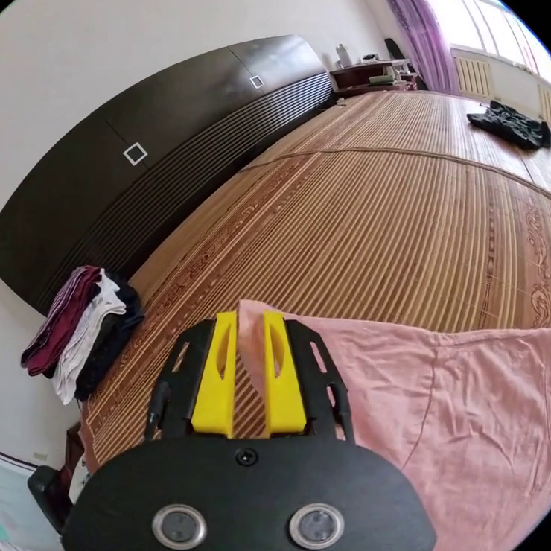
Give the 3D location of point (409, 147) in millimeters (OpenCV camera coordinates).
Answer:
(370, -345, 448)

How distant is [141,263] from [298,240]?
0.72 metres

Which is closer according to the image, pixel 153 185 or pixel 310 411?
pixel 310 411

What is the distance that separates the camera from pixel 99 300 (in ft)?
1.25

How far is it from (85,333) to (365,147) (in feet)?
2.90

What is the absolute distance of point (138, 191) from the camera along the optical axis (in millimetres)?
690

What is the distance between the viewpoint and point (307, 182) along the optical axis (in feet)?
1.69

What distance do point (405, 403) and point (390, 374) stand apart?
0.120 feet

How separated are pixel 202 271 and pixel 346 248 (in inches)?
12.53

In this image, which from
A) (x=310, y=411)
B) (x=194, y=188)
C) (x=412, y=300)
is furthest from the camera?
(x=194, y=188)

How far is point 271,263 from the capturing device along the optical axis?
39.3 cm

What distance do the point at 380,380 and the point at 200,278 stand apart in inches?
15.59

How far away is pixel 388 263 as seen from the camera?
0.969 feet

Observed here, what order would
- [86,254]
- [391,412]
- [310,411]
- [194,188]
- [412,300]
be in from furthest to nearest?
1. [194,188]
2. [86,254]
3. [412,300]
4. [391,412]
5. [310,411]

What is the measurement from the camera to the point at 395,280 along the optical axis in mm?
275

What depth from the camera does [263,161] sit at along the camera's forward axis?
81.7cm

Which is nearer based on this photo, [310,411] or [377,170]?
[310,411]

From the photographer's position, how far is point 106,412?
0.31 meters

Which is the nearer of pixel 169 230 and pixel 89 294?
pixel 89 294

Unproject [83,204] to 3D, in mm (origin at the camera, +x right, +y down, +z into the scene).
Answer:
(-719, -290, 561)

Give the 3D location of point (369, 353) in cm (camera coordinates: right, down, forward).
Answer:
(11.0, 8.6, 21.8)

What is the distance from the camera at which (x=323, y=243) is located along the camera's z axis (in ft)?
1.22

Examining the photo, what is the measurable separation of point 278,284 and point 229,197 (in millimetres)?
477
